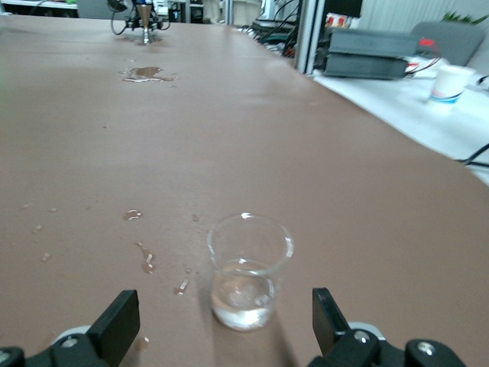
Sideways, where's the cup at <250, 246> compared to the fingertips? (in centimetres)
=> I need to move sideways to line up with the cup at <250, 246>, and the move is 1.5 cm right.
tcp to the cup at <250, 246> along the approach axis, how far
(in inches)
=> Depth-wise, along the approach, the cup at <250, 246> lies in front of the fingers by 3.5 in.
